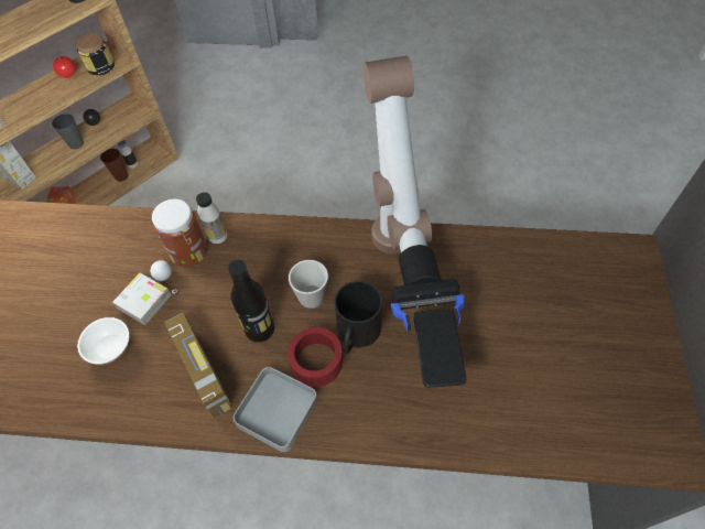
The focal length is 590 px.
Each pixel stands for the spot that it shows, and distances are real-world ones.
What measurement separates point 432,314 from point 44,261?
33.50 inches

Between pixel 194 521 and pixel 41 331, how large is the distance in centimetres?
70.9

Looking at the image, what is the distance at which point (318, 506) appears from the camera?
158.6 centimetres

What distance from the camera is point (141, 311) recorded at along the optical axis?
1.17 metres

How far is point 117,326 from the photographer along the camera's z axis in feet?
3.83

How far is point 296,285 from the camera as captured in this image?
1.19m

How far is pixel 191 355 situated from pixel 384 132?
1.729 ft

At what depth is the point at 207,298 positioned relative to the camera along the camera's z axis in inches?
47.80

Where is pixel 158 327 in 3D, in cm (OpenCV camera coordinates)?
(-39.1, 12.7, 118.1)

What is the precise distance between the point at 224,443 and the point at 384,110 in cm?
65.4

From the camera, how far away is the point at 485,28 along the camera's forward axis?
2653 mm

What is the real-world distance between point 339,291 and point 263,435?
0.964 ft

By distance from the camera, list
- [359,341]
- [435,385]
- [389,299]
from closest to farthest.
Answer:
[435,385] < [359,341] < [389,299]

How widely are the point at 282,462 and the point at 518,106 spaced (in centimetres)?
165.0

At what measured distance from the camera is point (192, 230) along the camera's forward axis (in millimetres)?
1179

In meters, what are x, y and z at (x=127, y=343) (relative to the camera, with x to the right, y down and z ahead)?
(-0.433, 0.152, 1.129)

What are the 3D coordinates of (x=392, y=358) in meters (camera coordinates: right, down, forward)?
(0.077, 0.181, 1.130)

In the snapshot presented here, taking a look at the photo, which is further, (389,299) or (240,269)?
(389,299)

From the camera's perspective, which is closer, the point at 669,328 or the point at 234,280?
the point at 234,280

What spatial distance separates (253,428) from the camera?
1063 mm

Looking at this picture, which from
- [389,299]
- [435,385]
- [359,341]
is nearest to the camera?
[435,385]

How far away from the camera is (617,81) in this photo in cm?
244.3
